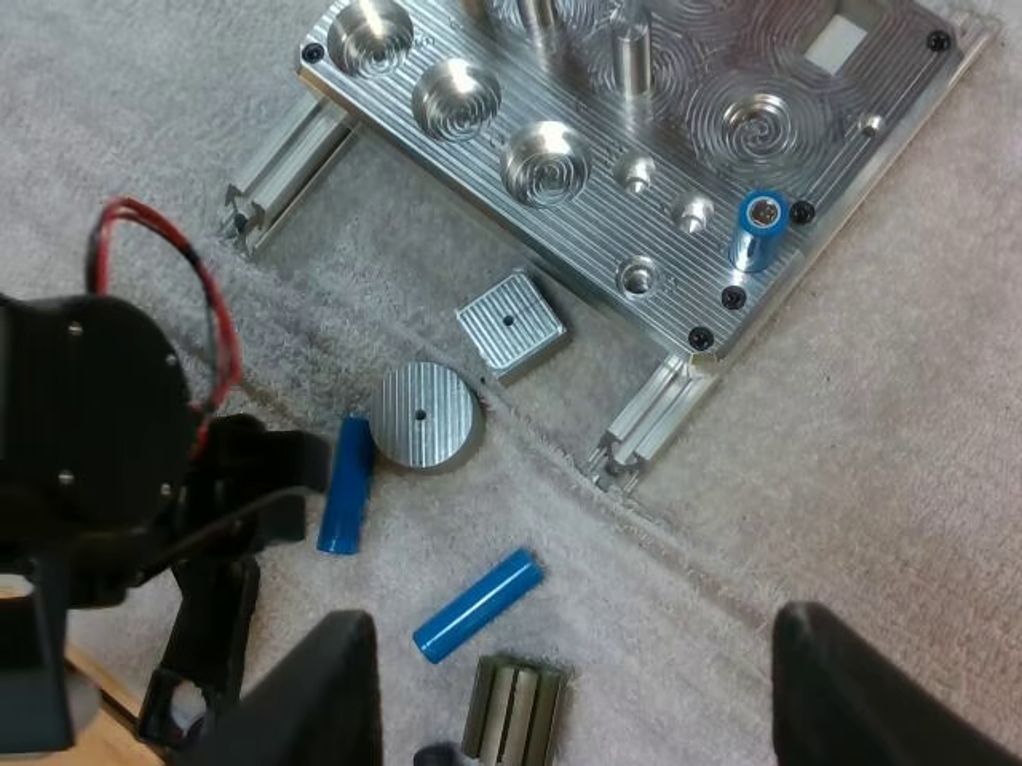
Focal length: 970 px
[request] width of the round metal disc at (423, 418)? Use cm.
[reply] Best guess: 5.1cm.
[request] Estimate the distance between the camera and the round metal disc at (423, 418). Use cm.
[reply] 44.4cm, roughly.
